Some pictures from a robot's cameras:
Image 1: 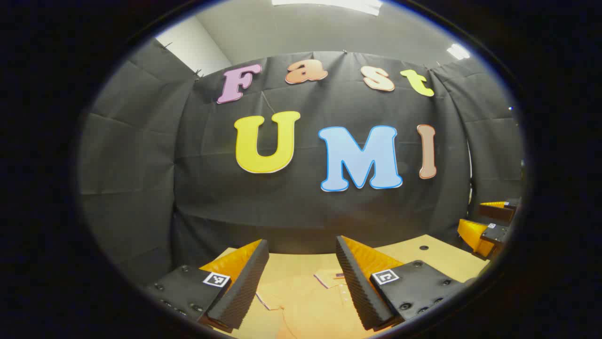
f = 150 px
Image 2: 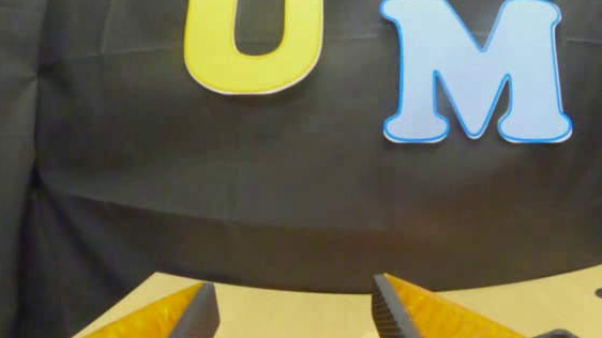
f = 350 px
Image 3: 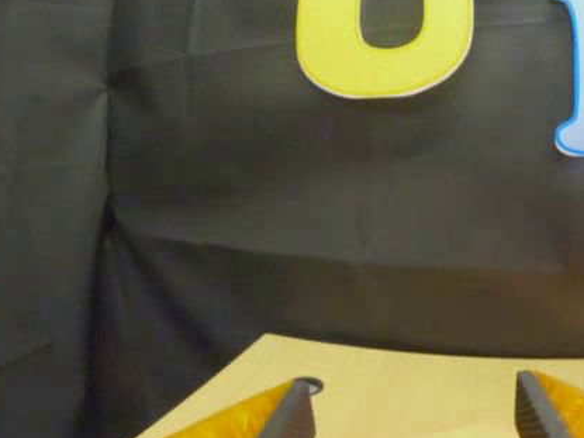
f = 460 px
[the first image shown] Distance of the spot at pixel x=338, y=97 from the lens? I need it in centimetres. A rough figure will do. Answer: Maybe 69 cm.
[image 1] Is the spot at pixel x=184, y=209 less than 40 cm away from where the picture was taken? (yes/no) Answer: No.
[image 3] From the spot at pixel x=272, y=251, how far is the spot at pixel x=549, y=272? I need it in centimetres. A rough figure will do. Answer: Just about 48 cm.
